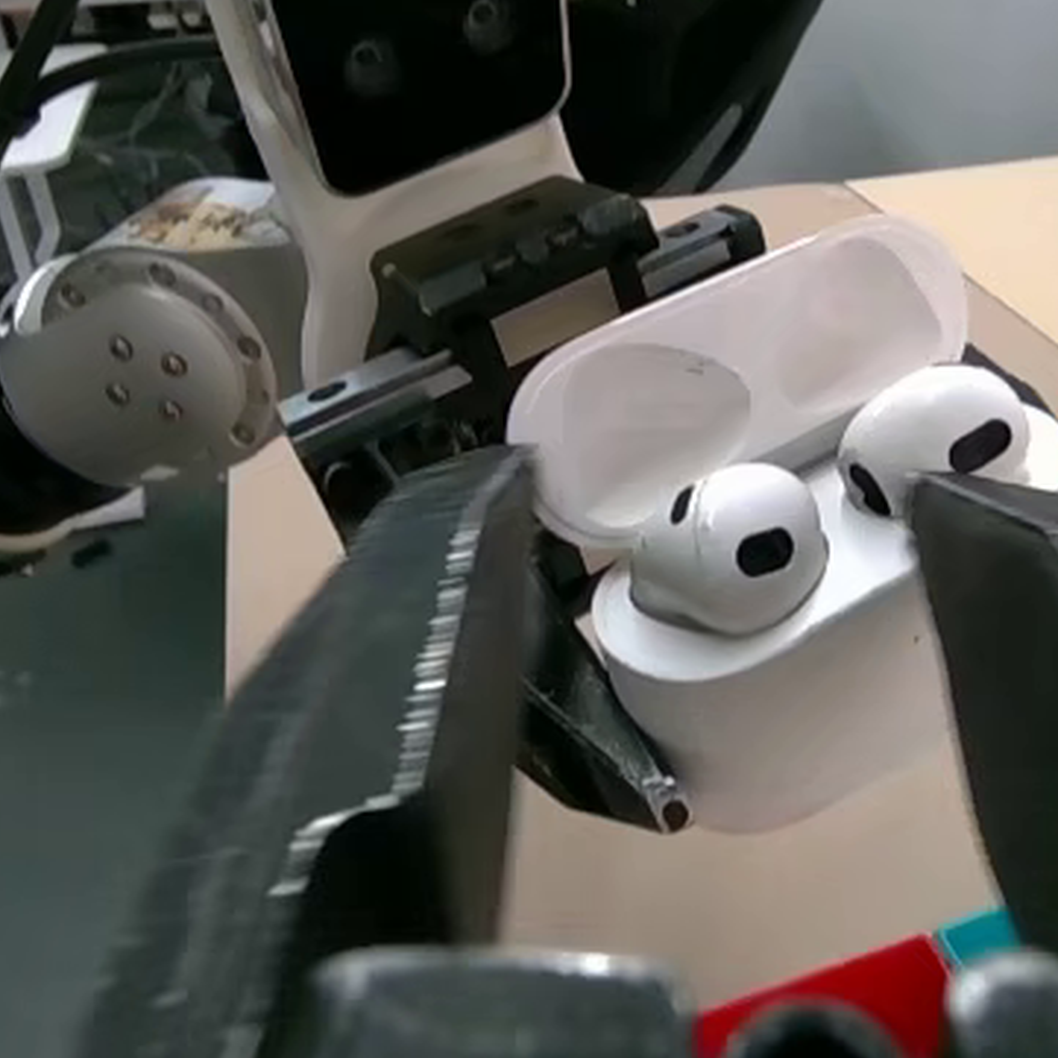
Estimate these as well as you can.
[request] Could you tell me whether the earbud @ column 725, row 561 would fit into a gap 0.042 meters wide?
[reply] Yes
